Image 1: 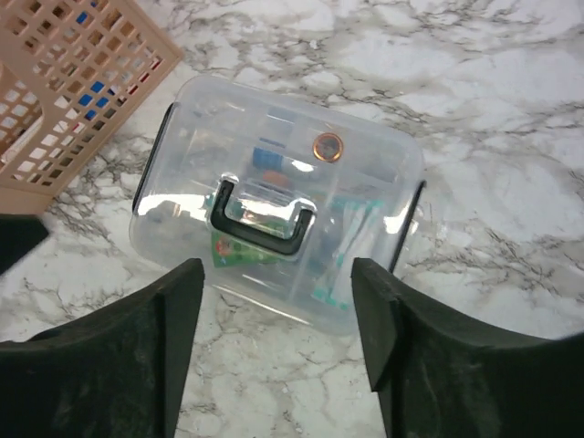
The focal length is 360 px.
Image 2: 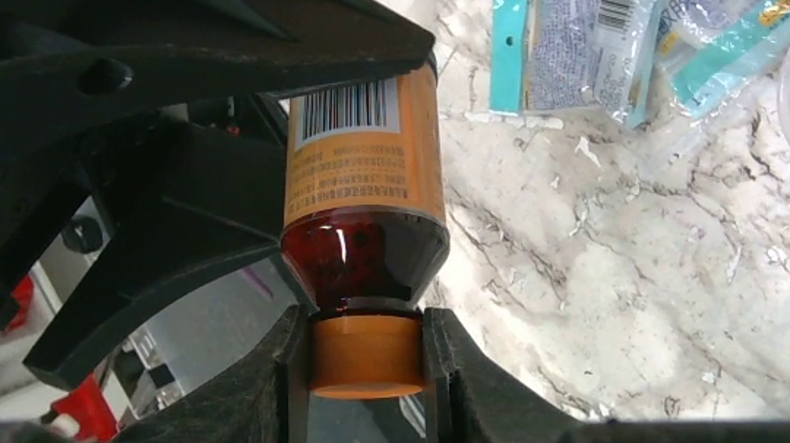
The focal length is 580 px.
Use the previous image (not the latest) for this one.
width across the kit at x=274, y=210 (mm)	221
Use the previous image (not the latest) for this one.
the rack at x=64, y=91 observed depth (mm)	369
